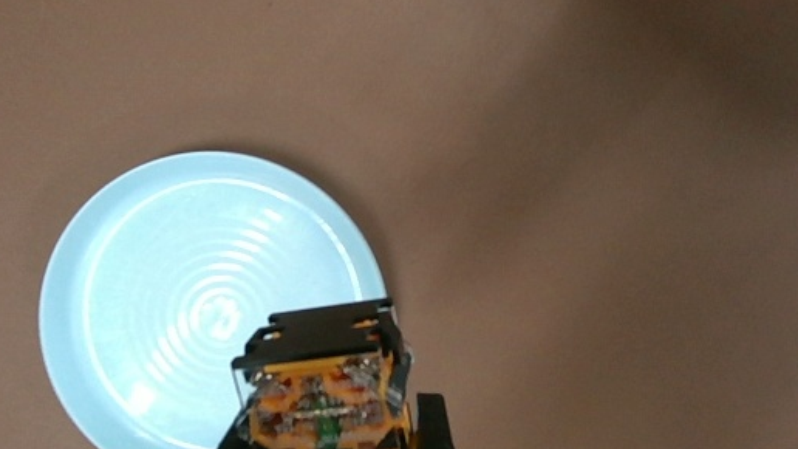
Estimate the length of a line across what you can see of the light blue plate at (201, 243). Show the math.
Actual size: about 17.6 cm
Edges: (63, 403), (308, 182)
Size in pixels = sqrt((308 - 63)^2 + (403 - 182)^2) = 330 px
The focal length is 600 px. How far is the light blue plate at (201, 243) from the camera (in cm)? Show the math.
Depth = focal length * actual size / size in pixels = 600 * 17.6 / 330 = 32.0 cm
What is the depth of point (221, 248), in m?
0.324
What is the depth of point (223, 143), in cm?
32.7
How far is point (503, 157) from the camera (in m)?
0.331
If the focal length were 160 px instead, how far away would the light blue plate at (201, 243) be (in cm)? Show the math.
Depth = focal length * actual size / size in pixels = 160 * 17.6 / 330 = 8.5 cm
